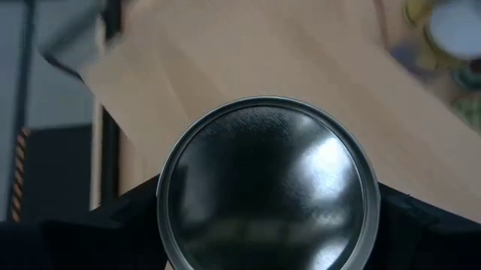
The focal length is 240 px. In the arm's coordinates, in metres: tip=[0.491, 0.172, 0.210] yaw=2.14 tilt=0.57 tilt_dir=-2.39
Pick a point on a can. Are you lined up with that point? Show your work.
Can: pixel (267, 187)
Spot straight below the gripper: (264, 179)
Error right in the image ≈ 0.001 m
Error up in the image ≈ -0.003 m
Image right, in the arm's axes = (cos(yaw), sin(yaw)) = (cos(2.14), sin(2.14)) = (-0.539, 0.842)
Image up, in the arm's axes = (-sin(yaw), cos(yaw)) = (-0.842, -0.539)
Move = error right × image right + error up × image up = 0.001 × (-0.539, 0.842) + (-0.003) × (-0.842, -0.539) = (0.002, 0.002) m
Goal = tip + move = (0.491, 0.172) + (0.002, 0.002) = (0.493, 0.174) m
Length of the move = √(0.002² + 0.002²) = 0.003 m
Lined up (within 0.02 m)? 0.003 < 0.02, so yes
